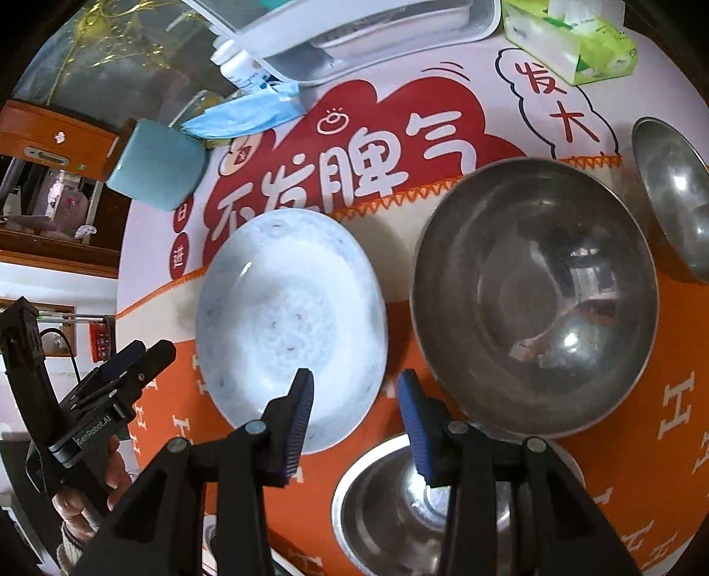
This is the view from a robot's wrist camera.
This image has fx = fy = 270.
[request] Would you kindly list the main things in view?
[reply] Metal bowls, white dish, blue-green cup, tissue pack, blue face mask, tablecloth, black gripper
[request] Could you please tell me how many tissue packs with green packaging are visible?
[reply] There is one green tissue pack visible.
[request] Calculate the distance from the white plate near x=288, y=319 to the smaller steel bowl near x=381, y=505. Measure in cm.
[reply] About 15.5 cm
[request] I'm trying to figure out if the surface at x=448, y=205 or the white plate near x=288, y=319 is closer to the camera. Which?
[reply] The surface at x=448, y=205
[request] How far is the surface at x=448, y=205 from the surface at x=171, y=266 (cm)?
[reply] About 35.0 cm
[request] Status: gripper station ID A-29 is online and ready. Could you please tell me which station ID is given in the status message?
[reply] The station ID given is A-29.
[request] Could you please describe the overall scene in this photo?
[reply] A black gripper is held over a table covered with a colourful cloth in orange, cream and pale tones, with a red patch and Chinese lettering. Several dishes are set out on it, some of them shiny metal, and other household items sit towards the far edge. Part of a person's hand and another black device can be seen at the left.
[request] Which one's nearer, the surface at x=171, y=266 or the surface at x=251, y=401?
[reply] The surface at x=251, y=401
